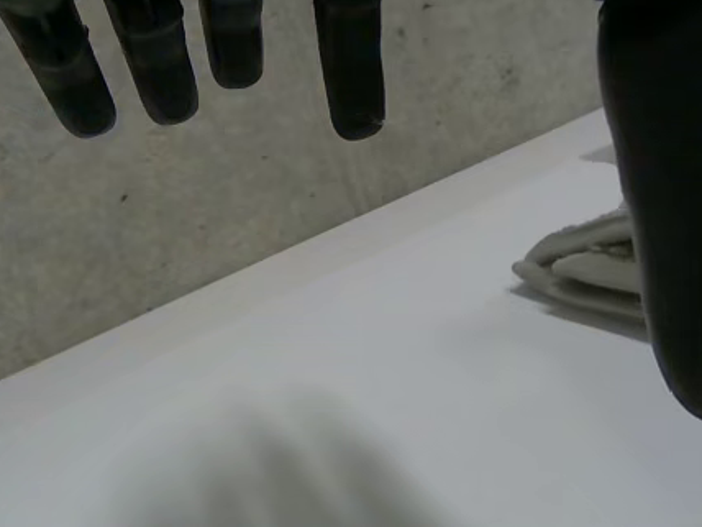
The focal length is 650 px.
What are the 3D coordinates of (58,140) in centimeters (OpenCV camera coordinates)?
(-23.9, -10.0, 53.2)

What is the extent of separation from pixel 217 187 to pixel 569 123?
0.400 m

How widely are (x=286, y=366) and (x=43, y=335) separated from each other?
27.5cm

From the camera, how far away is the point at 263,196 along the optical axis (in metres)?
0.606

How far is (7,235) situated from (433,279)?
1.144 feet

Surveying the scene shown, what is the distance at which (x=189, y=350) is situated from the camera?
0.453m

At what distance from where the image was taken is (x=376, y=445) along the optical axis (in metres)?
0.280

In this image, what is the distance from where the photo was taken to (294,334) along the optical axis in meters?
0.420

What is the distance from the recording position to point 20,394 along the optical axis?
1.578ft

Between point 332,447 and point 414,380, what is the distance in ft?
0.187

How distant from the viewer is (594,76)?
2.467 ft

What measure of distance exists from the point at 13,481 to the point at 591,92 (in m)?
0.693

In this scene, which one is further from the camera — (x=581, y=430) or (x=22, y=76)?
(x=22, y=76)

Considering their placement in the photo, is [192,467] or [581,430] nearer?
[581,430]

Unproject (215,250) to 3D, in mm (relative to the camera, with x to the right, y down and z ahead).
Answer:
(-124, -12, 593)

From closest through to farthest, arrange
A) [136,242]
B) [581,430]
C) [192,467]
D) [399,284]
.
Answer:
1. [581,430]
2. [192,467]
3. [399,284]
4. [136,242]

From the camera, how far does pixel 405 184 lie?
2.180 ft

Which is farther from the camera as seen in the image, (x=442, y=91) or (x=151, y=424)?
(x=442, y=91)

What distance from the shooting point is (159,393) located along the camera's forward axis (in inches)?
15.78

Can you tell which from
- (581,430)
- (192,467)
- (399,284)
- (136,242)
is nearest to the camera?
(581,430)

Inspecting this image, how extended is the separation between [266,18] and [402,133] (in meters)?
0.170

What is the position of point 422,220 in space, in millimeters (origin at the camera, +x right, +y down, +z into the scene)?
(61, -36, 553)

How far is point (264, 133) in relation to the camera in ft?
1.971
